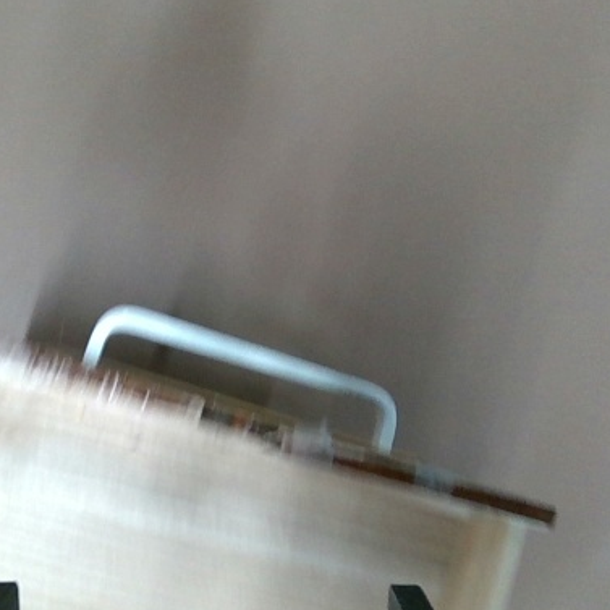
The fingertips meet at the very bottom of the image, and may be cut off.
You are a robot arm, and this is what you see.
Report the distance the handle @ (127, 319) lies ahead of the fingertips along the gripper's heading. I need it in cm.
approx. 27.1 cm
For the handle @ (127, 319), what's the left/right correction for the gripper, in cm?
left 7.0 cm
